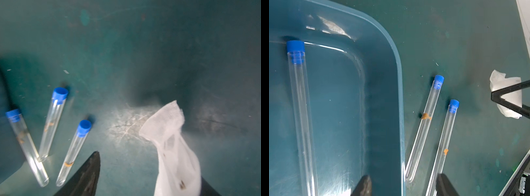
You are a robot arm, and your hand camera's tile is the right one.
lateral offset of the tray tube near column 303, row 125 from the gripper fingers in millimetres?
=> 101 millimeters to the left.
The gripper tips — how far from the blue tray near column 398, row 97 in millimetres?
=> ~92 millimeters.
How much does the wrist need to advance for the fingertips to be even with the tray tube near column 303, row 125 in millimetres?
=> ~83 millimeters.
